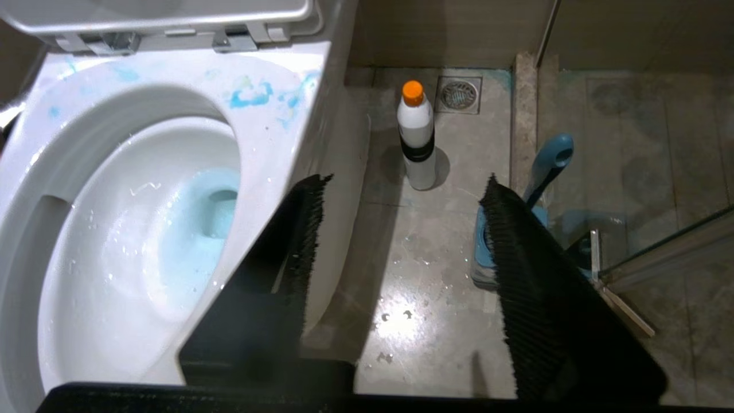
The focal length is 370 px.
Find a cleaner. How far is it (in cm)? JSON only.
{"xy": [414, 108], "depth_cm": 57.4}
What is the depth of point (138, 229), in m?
0.539
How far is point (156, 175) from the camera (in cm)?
54.2
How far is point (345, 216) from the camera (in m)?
0.728
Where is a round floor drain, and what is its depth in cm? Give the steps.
Position in the image: (457, 92)
Endpoints: (441, 95), (476, 95)
Apparent size = 476 - 441 = 35 px
Real size ≈ 8.4 cm
Distance from the camera = focal length × real size / apparent size = 370 × 8.4 / 35 = 88.8 cm
